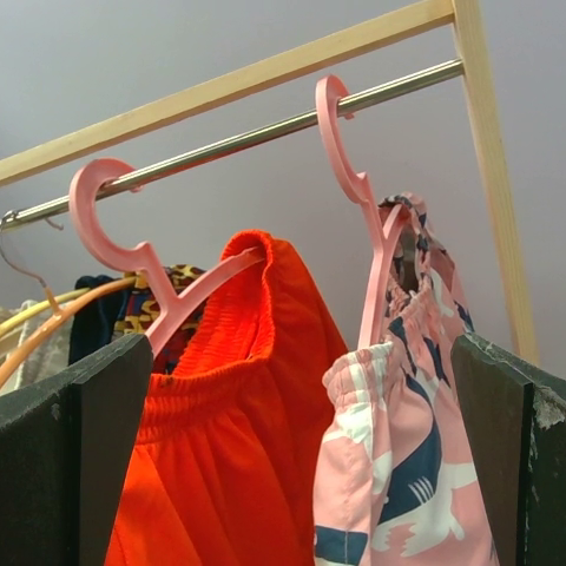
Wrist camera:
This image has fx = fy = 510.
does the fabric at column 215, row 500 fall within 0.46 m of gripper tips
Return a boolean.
true
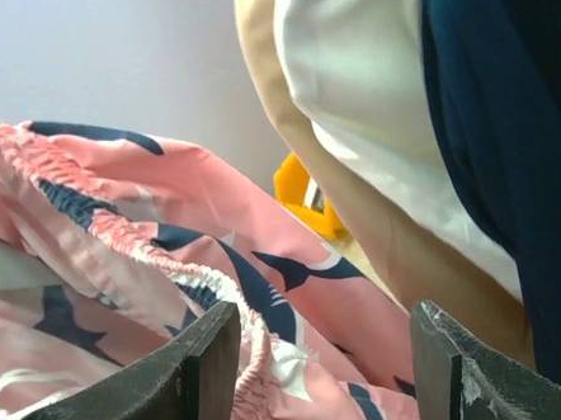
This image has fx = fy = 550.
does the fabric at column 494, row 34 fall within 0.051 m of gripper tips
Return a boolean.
false
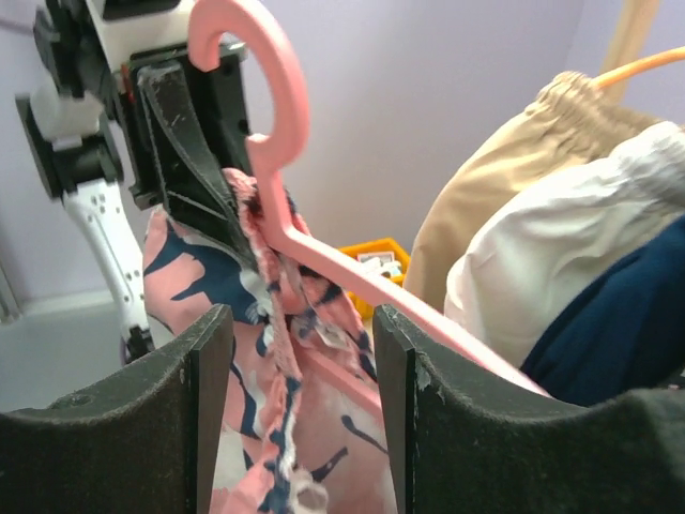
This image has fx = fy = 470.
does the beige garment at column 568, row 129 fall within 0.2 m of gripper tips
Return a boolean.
false
